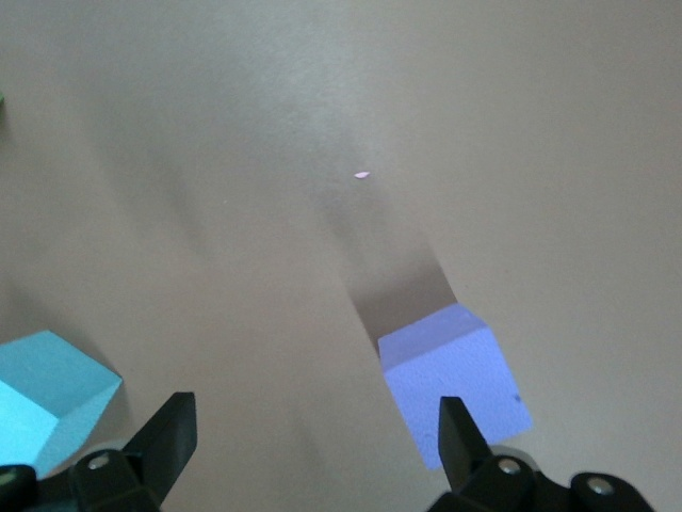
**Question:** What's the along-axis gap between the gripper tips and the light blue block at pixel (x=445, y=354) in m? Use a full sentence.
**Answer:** Moving straight along its axis, the tool tip reaches the level of the light blue block at pixel (x=445, y=354) after 0.046 m.

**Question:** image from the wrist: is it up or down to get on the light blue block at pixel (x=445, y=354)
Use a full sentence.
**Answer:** To line up on the light blue block at pixel (x=445, y=354), the camera view shows the gripper should go up.

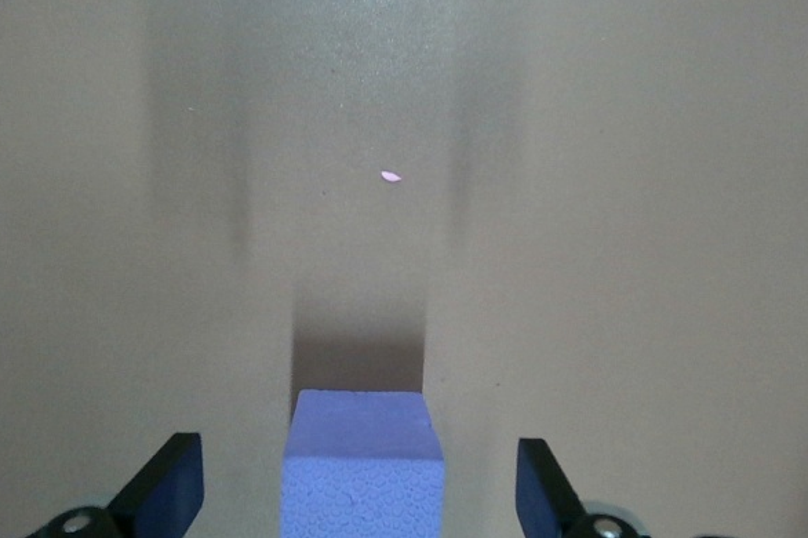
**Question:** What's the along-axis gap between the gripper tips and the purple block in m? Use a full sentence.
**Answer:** Moving straight along its axis, the tool tip reaches the level of the purple block after 0.028 m.

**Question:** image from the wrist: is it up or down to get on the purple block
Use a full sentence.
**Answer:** To line up on the purple block, the camera view shows the gripper should go down.

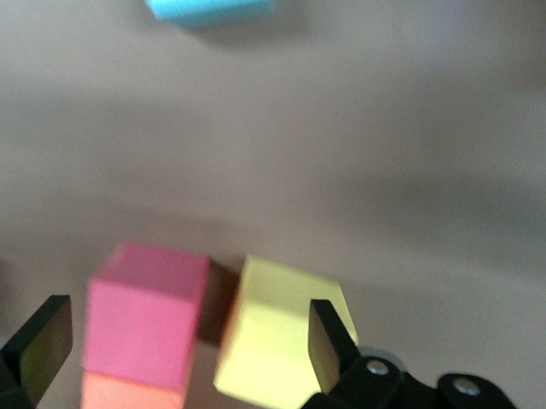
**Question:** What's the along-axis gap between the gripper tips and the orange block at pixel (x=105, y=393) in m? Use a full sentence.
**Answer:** Moving straight along its axis, the tool tip reaches the level of the orange block at pixel (x=105, y=393) after 0.067 m.

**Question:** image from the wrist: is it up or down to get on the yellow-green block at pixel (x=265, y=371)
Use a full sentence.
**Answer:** To line up on the yellow-green block at pixel (x=265, y=371), the camera view shows the gripper should go down.

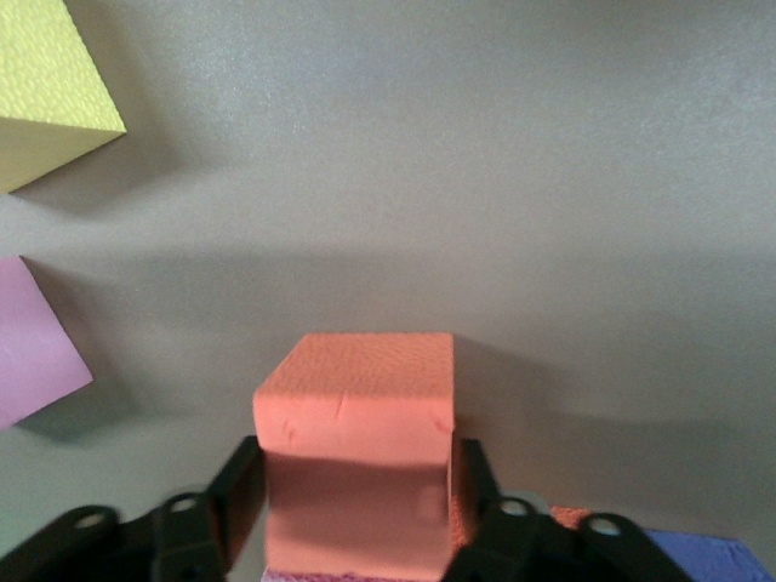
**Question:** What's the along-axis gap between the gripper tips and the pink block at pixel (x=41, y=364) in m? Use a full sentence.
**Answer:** Moving straight along its axis, the tool tip reaches the level of the pink block at pixel (x=41, y=364) after 0.029 m.

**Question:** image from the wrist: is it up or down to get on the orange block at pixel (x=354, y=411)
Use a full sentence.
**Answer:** To line up on the orange block at pixel (x=354, y=411), the camera view shows the gripper should go up.

